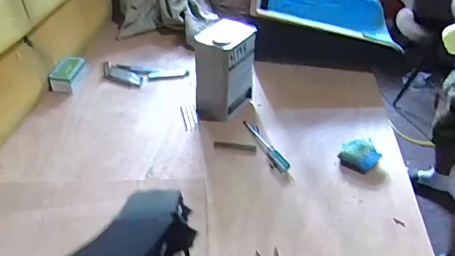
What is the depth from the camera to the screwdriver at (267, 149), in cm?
102.1
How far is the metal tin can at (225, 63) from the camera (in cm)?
108.6
